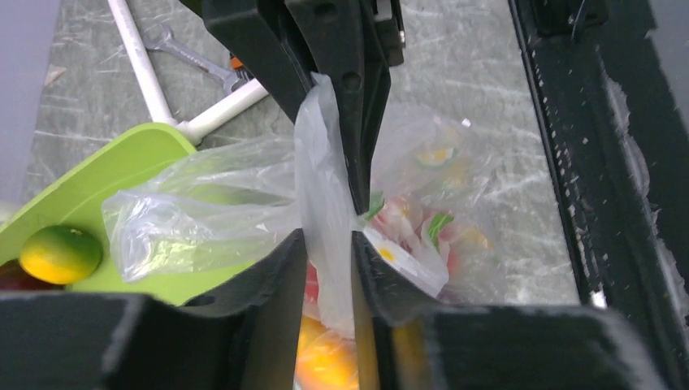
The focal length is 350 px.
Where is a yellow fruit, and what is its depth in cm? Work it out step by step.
Pixel: (61, 255)
Endpoints: (51, 282), (71, 227)
Apparent span = sqrt((71 - 51)^2 + (282 - 227)^2) = 59 px
Physical span: about 6.5 cm
Depth = focal length * physical span / apparent span = 350 * 6.5 / 59 = 38.6 cm
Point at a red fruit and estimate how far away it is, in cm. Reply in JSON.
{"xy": [18, 280], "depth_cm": 40.4}
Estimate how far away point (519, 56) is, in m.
0.397
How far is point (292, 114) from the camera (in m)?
0.156
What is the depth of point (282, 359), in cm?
9.5
